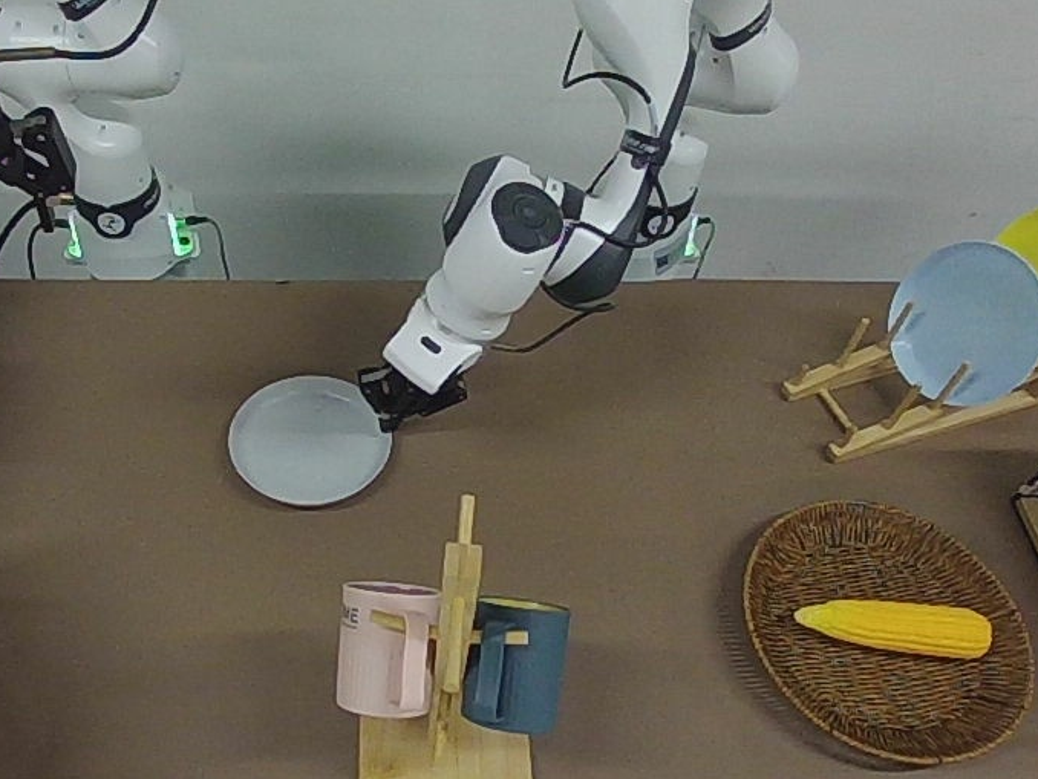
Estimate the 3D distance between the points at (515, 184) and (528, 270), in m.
0.077
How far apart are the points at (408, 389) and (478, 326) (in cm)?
14.5
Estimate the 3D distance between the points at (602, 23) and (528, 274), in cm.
23.6
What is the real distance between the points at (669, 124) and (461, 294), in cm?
25.2
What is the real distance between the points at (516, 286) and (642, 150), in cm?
18.7
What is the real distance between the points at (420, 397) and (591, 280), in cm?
22.9
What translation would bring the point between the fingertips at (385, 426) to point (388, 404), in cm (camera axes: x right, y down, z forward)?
0.4, -2.3, -5.0
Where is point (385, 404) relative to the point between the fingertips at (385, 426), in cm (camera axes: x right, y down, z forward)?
0.1, -2.2, -5.3
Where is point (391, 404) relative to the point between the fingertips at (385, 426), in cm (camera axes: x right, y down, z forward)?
0.8, -2.2, -5.8
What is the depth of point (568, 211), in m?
0.889
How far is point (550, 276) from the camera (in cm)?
91.2
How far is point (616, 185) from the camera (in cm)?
89.9
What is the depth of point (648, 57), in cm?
83.8
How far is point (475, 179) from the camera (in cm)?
88.3
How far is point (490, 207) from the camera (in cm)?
80.8
